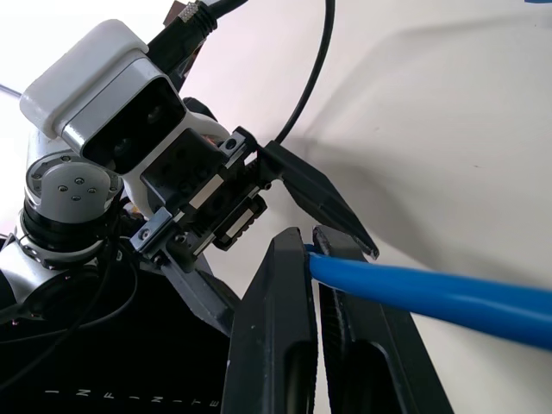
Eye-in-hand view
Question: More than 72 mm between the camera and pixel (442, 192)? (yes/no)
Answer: yes

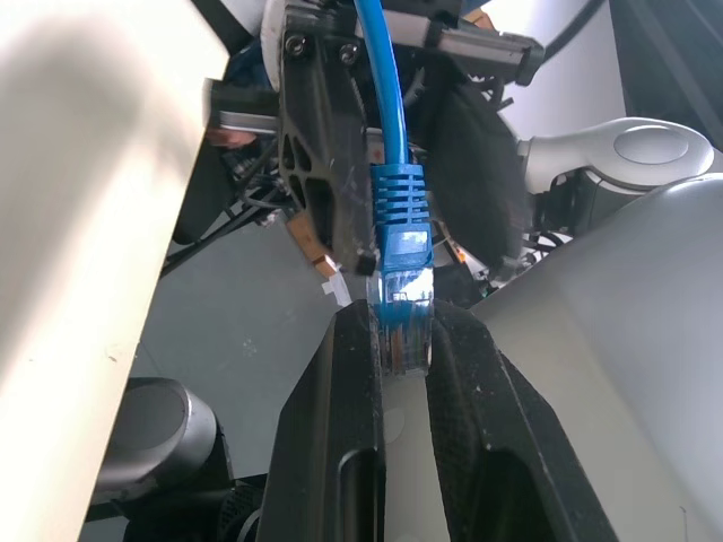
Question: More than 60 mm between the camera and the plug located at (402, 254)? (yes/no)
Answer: yes

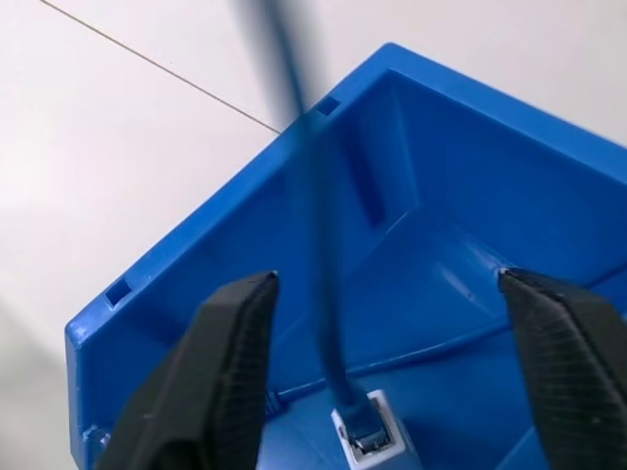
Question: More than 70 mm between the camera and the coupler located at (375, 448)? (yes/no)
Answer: yes

